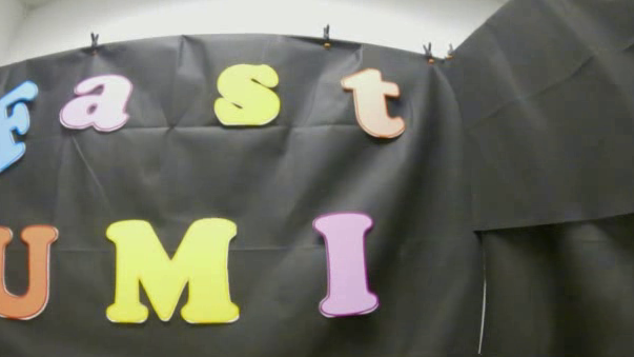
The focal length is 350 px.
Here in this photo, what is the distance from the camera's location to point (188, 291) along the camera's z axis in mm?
729

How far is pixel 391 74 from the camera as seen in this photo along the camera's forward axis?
1149 mm

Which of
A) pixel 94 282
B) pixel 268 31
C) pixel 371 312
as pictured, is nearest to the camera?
pixel 94 282

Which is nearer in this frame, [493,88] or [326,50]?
[493,88]

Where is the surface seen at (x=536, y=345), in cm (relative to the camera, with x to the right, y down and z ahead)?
(59.4, 42.1, 61.3)

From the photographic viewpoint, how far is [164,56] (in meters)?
0.974

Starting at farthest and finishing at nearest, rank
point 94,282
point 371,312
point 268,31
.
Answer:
point 268,31 → point 371,312 → point 94,282

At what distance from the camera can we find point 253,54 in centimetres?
106.2

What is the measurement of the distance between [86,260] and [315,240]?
0.609 m

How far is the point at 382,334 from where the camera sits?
0.806m

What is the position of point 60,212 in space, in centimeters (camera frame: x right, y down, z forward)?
(-67.6, 6.3, 69.8)

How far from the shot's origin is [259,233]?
2.748 feet

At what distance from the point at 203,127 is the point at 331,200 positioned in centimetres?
42.8

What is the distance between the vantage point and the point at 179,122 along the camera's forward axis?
900 millimetres

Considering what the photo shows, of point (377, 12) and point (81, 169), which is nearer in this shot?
point (81, 169)

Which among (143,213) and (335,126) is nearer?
(143,213)

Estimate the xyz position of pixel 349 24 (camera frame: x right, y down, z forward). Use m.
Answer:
(0.158, -0.728, 1.238)

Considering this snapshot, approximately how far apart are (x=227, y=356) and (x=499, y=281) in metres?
0.776

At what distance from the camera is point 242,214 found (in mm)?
850

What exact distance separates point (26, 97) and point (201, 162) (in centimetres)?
70.4

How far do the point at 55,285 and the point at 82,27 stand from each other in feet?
3.655

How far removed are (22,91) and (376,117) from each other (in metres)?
1.197

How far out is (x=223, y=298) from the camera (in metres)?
0.744
